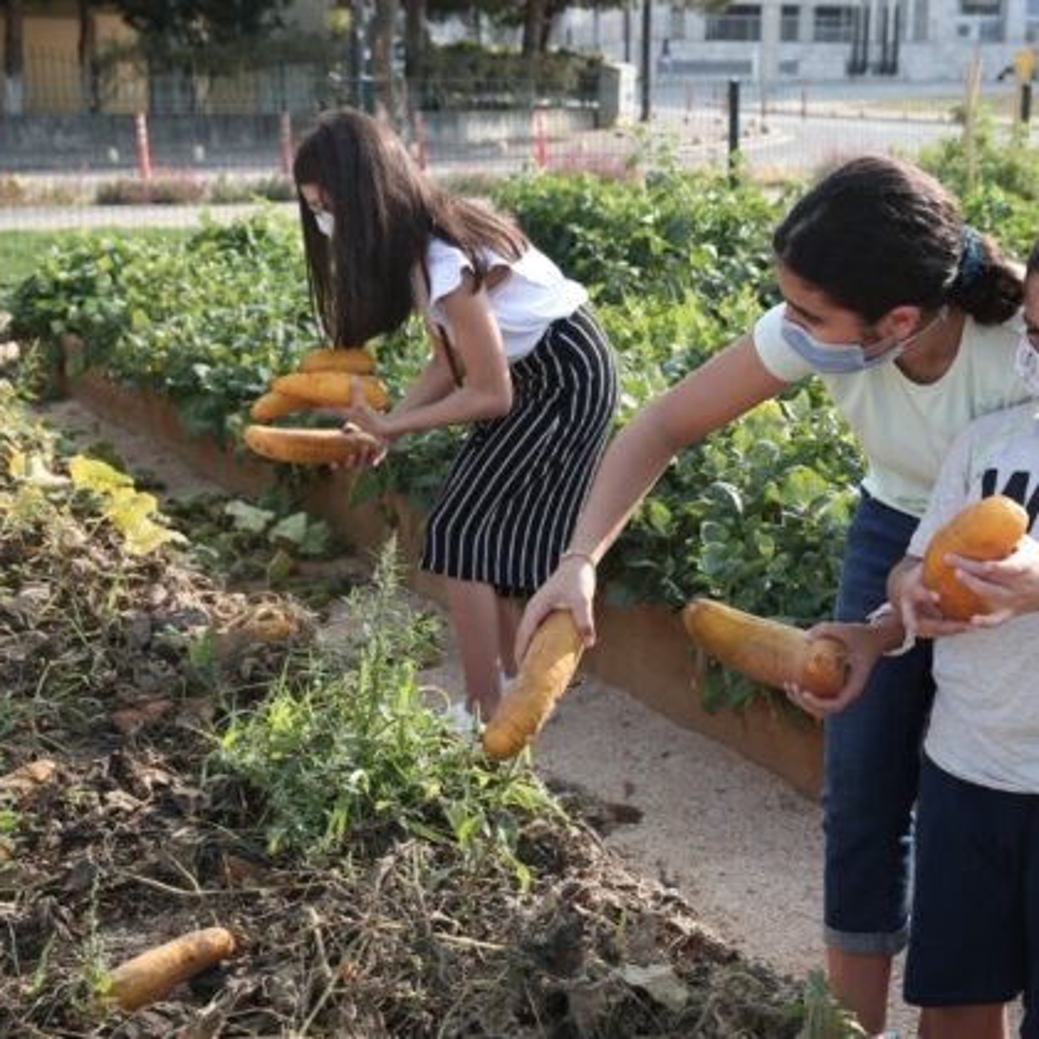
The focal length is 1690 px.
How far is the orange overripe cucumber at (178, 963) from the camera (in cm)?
265.2
